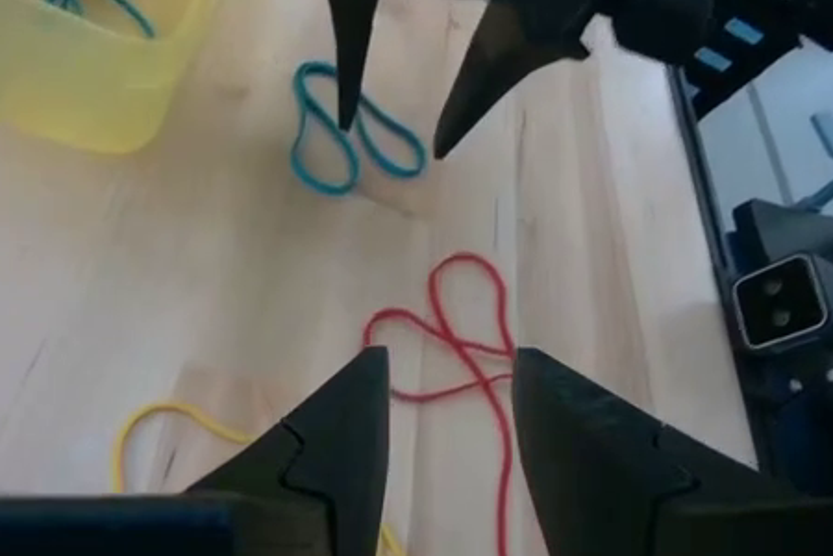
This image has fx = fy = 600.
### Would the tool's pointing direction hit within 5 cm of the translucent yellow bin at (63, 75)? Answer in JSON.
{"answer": false}

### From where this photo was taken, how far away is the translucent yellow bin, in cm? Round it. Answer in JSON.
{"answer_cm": 18}

